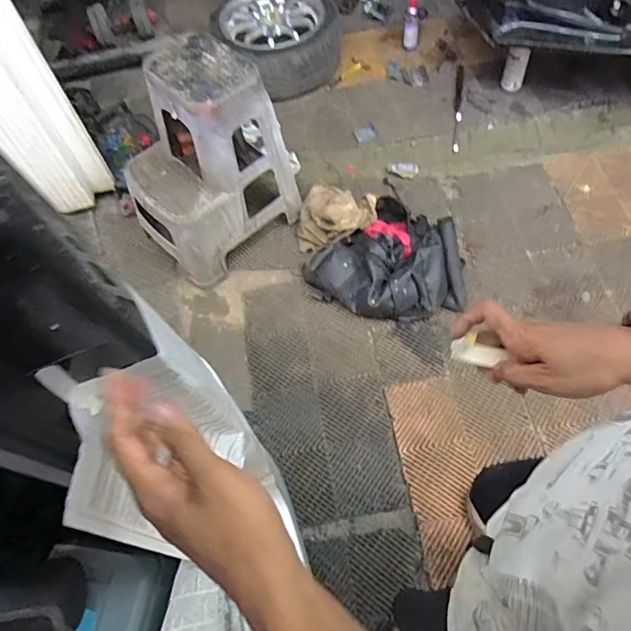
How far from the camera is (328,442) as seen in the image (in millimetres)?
1458

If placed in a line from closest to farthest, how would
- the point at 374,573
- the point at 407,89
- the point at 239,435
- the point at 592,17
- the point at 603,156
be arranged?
the point at 239,435, the point at 374,573, the point at 592,17, the point at 603,156, the point at 407,89

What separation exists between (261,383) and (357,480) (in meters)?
0.421

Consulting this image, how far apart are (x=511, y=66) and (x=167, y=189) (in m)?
1.509

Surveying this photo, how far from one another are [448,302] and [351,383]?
1.339 feet

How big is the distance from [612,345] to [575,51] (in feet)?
5.719

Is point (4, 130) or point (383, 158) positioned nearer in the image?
point (4, 130)

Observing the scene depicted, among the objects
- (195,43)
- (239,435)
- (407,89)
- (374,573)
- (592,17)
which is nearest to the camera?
(239,435)

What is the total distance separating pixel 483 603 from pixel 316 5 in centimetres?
228.3

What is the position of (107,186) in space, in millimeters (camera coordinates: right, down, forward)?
(-785, -488, 1861)

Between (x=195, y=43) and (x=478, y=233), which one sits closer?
(x=195, y=43)

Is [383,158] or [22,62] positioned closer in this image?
[22,62]

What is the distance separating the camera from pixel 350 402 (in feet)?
4.977

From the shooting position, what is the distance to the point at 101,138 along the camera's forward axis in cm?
209.4

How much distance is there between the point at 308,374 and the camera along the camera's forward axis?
156.5 cm

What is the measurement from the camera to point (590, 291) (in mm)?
1634

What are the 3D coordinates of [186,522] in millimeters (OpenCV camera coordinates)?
(-75, 122, 289)

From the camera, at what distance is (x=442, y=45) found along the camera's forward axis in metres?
2.271

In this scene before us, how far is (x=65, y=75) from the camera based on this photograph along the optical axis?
218.2 cm

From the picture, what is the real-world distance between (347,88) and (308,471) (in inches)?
63.09

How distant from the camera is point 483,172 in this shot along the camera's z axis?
1.892 metres

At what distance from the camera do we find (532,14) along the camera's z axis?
66.40 inches

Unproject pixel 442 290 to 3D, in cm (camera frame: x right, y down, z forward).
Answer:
(40.7, -8.0, 157.6)
